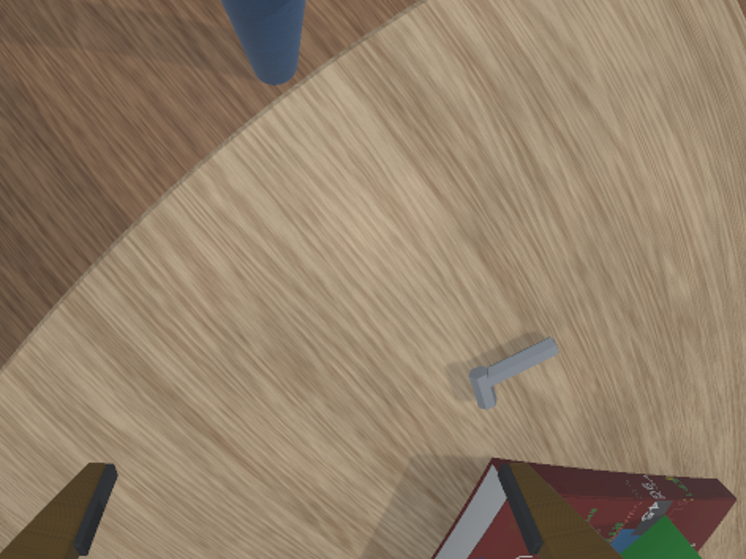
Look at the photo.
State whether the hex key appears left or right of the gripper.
Right
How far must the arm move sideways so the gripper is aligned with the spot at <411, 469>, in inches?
2 in right
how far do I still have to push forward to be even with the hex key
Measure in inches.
3 in
